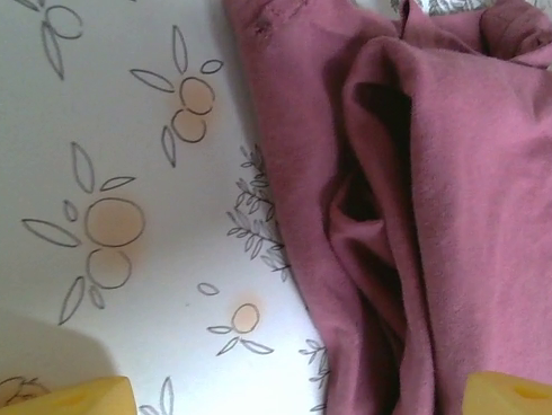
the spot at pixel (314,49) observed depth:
12.1 centimeters
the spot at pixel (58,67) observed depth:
9.1 centimeters
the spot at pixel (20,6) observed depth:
8.7 centimeters
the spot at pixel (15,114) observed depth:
8.6 centimeters
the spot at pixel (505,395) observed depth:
7.4 centimeters
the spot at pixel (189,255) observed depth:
10.8 centimeters
